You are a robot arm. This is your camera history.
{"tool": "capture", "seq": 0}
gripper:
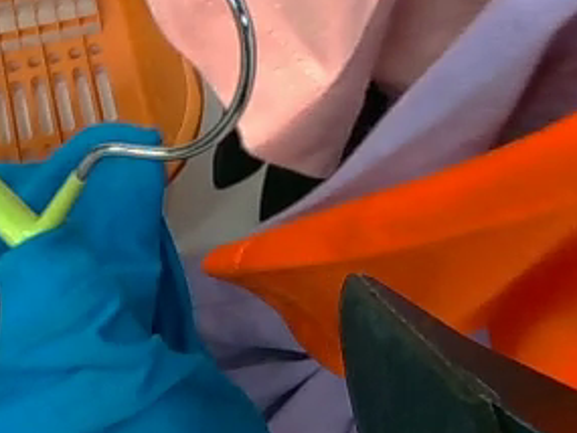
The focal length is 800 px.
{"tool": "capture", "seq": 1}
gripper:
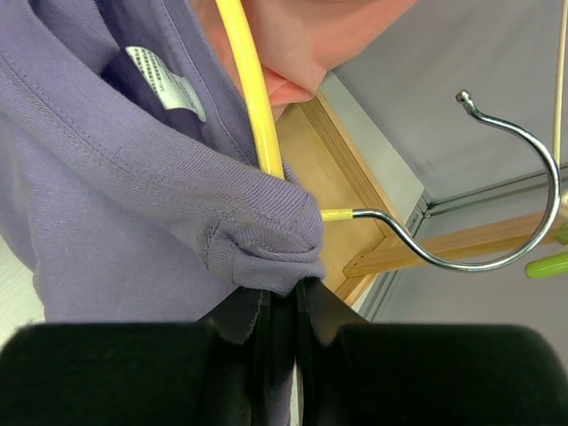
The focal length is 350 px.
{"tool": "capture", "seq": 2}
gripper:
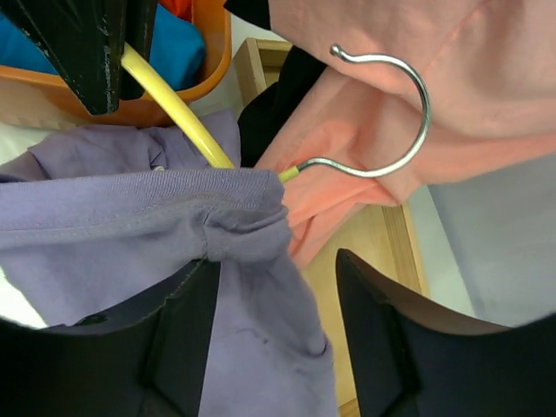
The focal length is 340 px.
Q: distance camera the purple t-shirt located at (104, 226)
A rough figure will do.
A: 13 cm
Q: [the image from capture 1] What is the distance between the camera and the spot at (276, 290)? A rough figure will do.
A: 11 cm
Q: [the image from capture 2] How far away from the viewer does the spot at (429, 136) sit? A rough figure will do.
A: 39 cm
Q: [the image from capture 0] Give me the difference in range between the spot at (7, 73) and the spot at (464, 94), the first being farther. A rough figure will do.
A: 41 cm
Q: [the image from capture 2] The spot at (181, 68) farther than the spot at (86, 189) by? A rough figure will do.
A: 21 cm
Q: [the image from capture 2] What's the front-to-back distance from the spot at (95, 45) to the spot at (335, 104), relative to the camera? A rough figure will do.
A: 21 cm
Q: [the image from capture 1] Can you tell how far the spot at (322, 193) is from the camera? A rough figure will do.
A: 61 cm
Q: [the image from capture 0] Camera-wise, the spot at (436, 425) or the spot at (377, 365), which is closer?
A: the spot at (436, 425)
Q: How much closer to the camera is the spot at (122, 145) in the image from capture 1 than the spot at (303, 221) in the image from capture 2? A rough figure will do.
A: 32 cm
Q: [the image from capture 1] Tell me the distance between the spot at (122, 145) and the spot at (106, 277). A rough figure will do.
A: 6 cm
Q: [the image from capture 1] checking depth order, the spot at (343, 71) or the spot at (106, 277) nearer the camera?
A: the spot at (106, 277)
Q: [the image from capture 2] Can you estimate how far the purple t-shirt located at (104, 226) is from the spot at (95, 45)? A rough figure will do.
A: 6 cm
